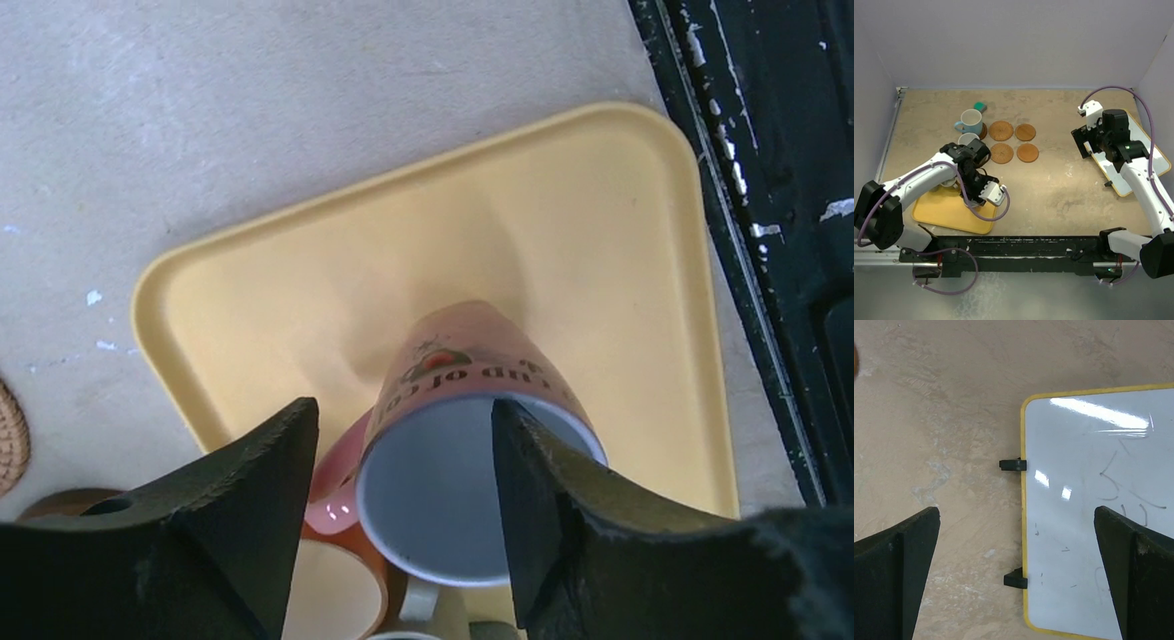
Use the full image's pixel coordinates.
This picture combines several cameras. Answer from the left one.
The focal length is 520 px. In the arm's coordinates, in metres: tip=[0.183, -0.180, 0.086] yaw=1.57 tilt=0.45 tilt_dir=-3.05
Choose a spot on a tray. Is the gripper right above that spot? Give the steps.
Tray: at (269, 307)
Going straight down, the gripper lands at: (404, 412)
Gap right in the image ≈ -0.062 m
Gap up in the image ≈ 0.005 m
Image right, in the arm's axes = (cos(yaw), sin(yaw)) = (cos(1.57), sin(1.57)) = (0.001, 1.000)
Image up, in the arm's axes = (-sin(yaw), cos(yaw)) = (-1.000, 0.001)
Move = gap right × image right + gap up × image up = -0.062 × (0.001, 1.000) + 0.005 × (-1.000, 0.001) = (-0.005, -0.062) m
Target = tip + move = (0.183, -0.180) + (-0.005, -0.062) = (0.178, -0.242) m
Distance to move = √((-0.005)² + (-0.062)²) = 0.062 m
Lined up (within 0.02 m)? 0.062 ≥ 0.02, so no
